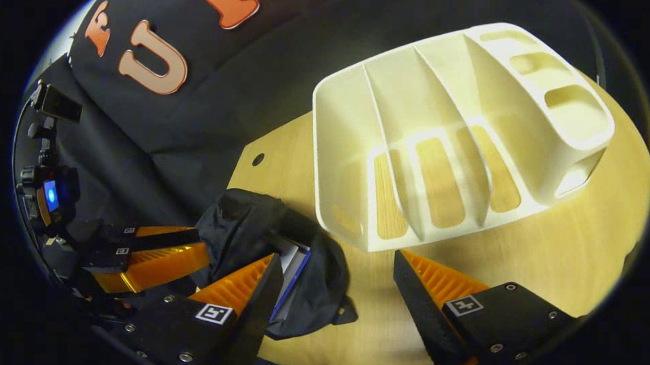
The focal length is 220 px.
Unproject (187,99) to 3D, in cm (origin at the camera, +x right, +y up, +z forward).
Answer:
(-47.1, 31.4, 57.9)

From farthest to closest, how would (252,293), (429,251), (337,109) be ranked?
1. (337,109)
2. (429,251)
3. (252,293)

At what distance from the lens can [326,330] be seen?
0.759 ft

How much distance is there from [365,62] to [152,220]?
3.437 ft

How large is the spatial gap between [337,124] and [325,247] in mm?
213

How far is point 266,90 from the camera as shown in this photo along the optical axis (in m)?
0.582

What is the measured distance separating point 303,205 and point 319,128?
207 millimetres

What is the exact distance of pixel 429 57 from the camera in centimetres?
22.9

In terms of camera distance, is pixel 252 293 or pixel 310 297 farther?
pixel 310 297

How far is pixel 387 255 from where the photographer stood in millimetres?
262

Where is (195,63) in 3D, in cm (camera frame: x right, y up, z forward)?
(-37.8, 38.1, 44.9)

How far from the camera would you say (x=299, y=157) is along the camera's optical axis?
0.542 metres

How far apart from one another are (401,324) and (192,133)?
0.941m

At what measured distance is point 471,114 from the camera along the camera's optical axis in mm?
297

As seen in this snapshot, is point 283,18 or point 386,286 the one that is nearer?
point 386,286

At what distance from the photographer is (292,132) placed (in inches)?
25.86

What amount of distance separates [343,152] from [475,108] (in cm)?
24.8

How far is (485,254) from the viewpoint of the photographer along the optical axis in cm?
18.6

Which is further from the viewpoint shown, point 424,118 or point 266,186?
point 266,186

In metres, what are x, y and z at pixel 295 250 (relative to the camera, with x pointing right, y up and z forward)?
(-0.042, -0.113, 0.301)

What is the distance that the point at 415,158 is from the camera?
32.9 cm

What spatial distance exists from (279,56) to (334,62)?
146mm

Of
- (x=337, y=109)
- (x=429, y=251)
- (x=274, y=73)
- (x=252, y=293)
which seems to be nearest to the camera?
(x=252, y=293)
